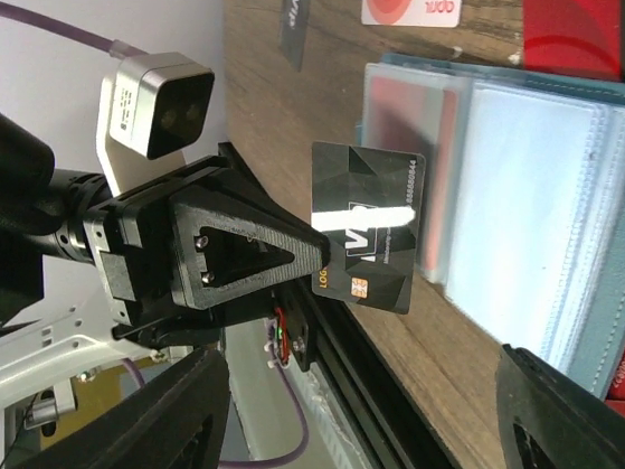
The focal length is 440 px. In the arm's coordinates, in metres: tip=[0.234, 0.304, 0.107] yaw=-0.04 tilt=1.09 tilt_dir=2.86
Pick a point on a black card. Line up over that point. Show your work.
Black card: pixel (365, 227)
Spot straight below the gripper: (615, 297)
Offset right in the picture ≈ -0.104 m
Offset up in the picture ≈ 0.003 m
Picture right, in the arm's axes = (cos(yaw), sin(yaw)) = (cos(-0.04), sin(-0.04)) = (0.999, -0.040)
Picture up, in the arm's axes = (-sin(yaw), cos(yaw)) = (0.040, 0.999)
Move = offset right × picture right + offset up × picture up = -0.104 × (0.999, -0.040) + 0.003 × (0.040, 0.999) = (-0.104, 0.007) m
Goal = tip + move = (0.234, 0.304) + (-0.104, 0.007) = (0.130, 0.311) m
Distance to move = √((-0.104)² + 0.007²) = 0.104 m
Already lined up (within 0.02 m)? 0.104 ≥ 0.02, so no
